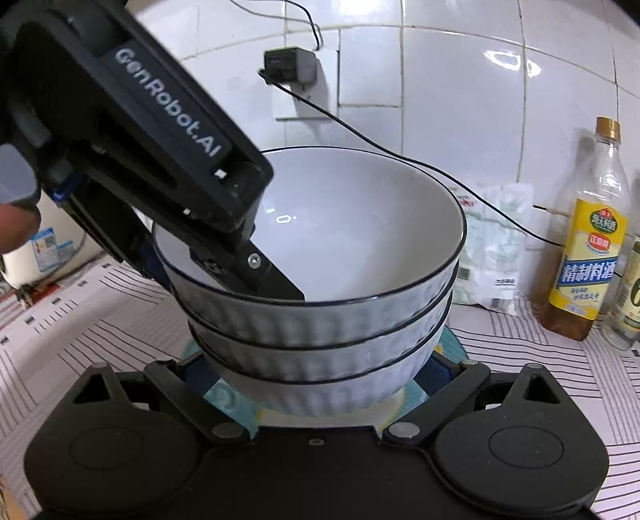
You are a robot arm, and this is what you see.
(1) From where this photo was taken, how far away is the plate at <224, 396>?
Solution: It's 7 inches away.
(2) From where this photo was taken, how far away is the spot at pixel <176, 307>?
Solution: It's 13 inches away.
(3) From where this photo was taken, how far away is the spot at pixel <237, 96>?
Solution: It's 14 inches away.
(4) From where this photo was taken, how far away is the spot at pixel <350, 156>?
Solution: It's 5 inches away.
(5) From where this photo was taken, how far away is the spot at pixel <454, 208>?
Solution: It's 4 inches away.
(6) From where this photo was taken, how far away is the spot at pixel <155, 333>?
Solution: It's 11 inches away.
